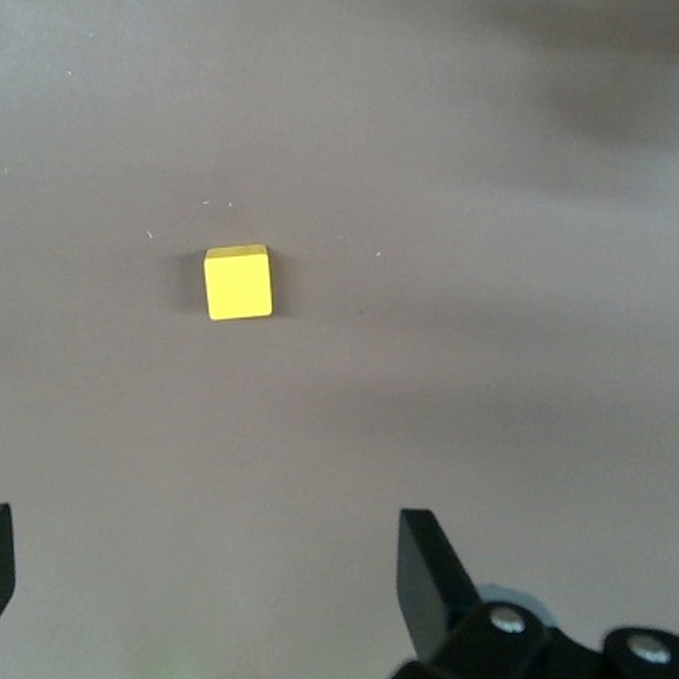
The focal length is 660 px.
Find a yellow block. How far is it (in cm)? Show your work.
Pixel: (238, 270)
Edge pixels: (205, 285), (268, 279)
Size in pixels = √((268 − 205)² + (285 − 279)²) = 63 px
Actual size ≈ 4.8 cm
Distance = focal length × actual size ÷ size in pixels = 660 × 4.8 ÷ 63 = 50.3 cm
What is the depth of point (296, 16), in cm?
51.0
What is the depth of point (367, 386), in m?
0.581
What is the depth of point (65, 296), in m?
0.564
